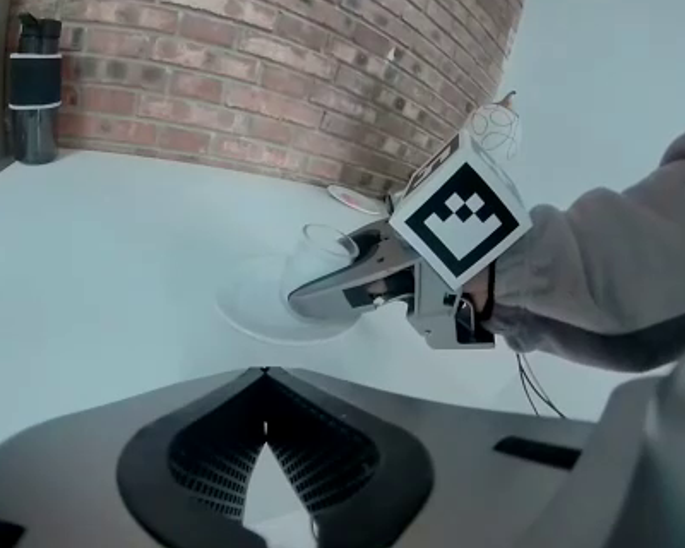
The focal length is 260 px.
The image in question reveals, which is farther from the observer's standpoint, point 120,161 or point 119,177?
point 120,161

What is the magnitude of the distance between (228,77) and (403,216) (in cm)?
50.3

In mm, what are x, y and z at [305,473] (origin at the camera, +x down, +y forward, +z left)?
(70, 79, 9)

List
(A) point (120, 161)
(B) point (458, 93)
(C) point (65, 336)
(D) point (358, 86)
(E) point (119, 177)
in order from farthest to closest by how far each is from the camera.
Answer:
(B) point (458, 93) → (D) point (358, 86) → (A) point (120, 161) → (E) point (119, 177) → (C) point (65, 336)

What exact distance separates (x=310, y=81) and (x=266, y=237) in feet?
1.343

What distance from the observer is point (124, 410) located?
53 mm

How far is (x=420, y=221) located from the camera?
0.159 metres

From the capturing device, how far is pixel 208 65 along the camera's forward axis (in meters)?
0.362

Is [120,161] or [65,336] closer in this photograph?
[65,336]

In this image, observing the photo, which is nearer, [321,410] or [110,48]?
[321,410]

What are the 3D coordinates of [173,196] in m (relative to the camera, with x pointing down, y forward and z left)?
(-0.122, 0.333, 0.260)

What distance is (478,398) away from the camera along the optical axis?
0.297 m

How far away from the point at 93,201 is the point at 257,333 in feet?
0.962

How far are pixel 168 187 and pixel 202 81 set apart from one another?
246 millimetres

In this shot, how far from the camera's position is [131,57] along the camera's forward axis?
268 millimetres

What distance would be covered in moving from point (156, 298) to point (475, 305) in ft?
0.895

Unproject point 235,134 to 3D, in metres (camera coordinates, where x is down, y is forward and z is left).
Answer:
(-0.311, 0.484, 0.223)

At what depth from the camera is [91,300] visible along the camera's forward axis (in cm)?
14.7

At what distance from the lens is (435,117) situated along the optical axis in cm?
75.4

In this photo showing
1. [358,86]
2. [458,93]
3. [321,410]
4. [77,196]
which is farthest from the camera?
[458,93]

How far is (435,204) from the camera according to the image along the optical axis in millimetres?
153

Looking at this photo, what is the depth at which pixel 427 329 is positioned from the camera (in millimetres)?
229

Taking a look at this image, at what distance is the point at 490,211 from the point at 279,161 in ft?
1.816
